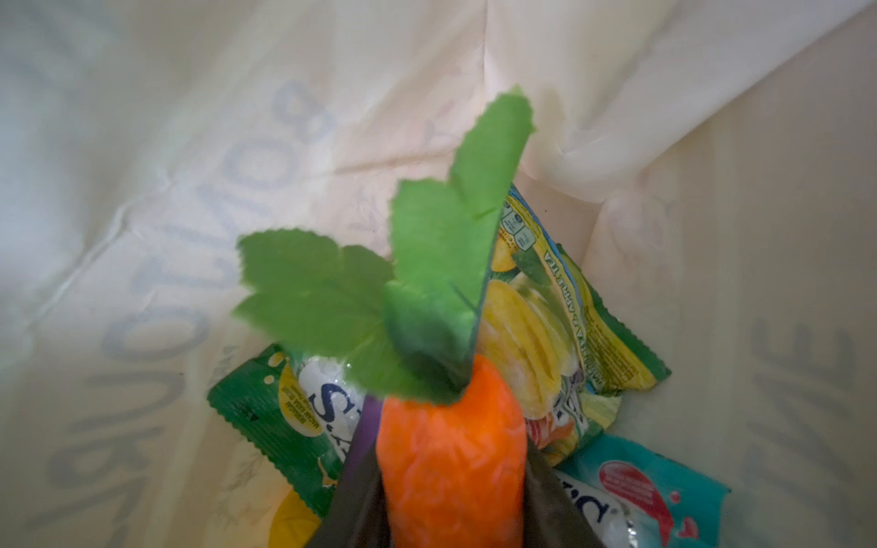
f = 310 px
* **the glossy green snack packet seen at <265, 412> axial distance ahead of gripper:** 26 mm
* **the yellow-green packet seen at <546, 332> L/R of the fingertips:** Right
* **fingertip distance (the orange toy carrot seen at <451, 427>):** 37 mm
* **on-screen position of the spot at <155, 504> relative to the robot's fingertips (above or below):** Below
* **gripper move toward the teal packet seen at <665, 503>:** Right 74 mm; down 26 mm; back 3 mm
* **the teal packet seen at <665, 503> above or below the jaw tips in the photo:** Below
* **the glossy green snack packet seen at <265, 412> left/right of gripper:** Left
